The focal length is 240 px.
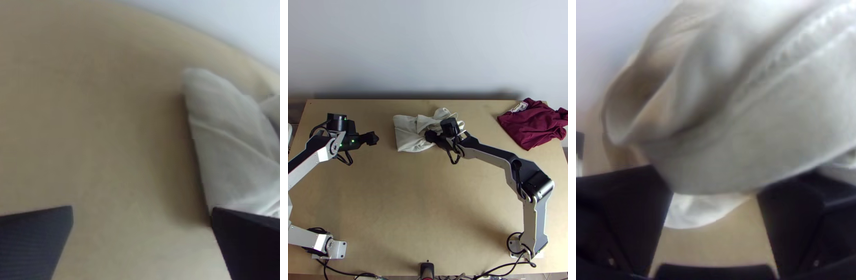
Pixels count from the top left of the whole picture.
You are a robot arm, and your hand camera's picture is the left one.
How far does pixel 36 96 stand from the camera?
198mm

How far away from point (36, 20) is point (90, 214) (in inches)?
8.62

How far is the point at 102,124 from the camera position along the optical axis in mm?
215

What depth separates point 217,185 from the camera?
0.202 meters

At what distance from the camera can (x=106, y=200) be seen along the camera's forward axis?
0.623ft

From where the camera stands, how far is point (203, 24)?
0.447 metres

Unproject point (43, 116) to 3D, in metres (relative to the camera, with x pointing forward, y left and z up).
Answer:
(0.194, 0.084, 0.021)

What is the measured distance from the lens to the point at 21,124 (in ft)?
0.601

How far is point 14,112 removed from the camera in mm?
185

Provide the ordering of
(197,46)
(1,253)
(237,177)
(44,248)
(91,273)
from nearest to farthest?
1. (1,253)
2. (44,248)
3. (91,273)
4. (237,177)
5. (197,46)

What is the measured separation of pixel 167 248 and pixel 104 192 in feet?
0.244

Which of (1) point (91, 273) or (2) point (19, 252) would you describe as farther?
(1) point (91, 273)

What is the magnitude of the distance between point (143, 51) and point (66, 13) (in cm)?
10.7

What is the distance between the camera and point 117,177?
0.202 metres

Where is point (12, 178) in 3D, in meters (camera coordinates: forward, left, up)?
(0.165, 0.100, -0.029)

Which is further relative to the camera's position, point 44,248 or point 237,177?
point 237,177

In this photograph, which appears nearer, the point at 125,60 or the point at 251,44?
the point at 125,60

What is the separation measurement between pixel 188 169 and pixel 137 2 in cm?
34.0

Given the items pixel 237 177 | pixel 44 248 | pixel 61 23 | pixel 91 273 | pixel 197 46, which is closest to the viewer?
pixel 44 248

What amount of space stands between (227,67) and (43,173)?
0.975 feet

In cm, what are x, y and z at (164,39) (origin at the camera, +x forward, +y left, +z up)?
(29.9, -3.3, 13.5)

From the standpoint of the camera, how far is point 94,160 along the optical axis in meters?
0.199

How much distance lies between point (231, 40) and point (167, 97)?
34.2 cm
